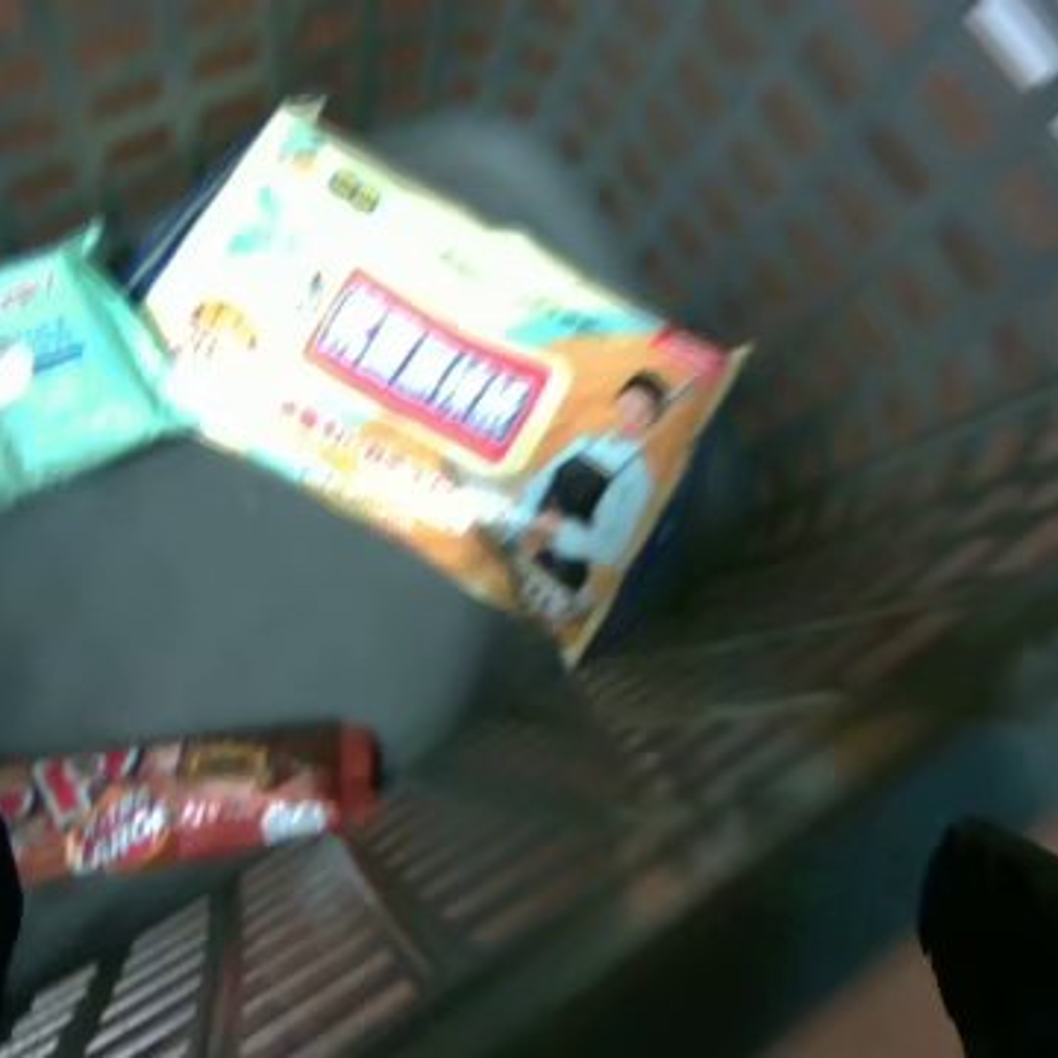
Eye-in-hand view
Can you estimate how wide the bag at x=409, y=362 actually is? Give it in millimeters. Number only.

123

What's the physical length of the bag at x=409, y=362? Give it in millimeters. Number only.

201

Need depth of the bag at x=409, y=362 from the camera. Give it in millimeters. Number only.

349

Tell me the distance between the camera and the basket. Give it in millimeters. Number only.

257

